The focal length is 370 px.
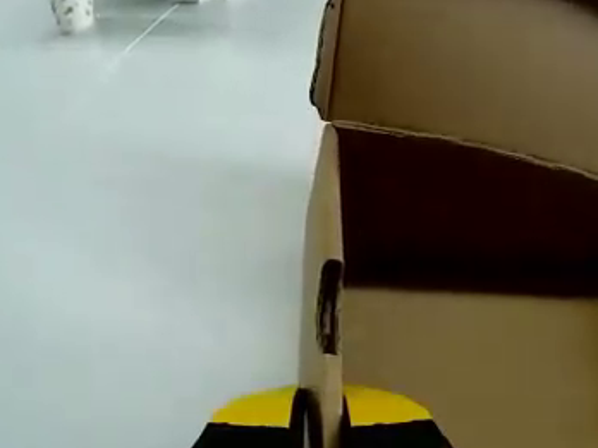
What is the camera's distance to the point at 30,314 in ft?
0.55

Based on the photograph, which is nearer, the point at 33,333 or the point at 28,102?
the point at 33,333

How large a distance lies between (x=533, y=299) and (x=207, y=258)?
0.20 m

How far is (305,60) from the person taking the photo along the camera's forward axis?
1.115 feet

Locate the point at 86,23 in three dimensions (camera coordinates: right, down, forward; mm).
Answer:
(-284, -262, 364)

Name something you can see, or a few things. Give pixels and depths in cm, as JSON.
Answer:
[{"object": "brown cardboard shoe box", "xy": [533, 351], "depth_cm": 16.5}, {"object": "lid", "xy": [516, 24], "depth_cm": 13.8}, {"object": "white table", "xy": [35, 248], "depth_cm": 19.2}]

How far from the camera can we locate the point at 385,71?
0.15 metres

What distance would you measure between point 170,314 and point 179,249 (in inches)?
1.59

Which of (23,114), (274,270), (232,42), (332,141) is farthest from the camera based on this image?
(232,42)

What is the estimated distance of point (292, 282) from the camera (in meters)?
0.20

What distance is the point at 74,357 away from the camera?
0.16 metres

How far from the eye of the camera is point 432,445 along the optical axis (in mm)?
68

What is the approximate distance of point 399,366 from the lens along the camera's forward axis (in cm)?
16.4

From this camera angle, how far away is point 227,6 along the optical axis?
0.42 meters

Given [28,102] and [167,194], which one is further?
[28,102]

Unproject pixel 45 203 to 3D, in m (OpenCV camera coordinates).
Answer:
(-0.181, -0.015, 0.212)

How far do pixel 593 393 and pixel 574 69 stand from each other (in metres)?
0.19

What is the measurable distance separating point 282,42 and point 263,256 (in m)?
0.27
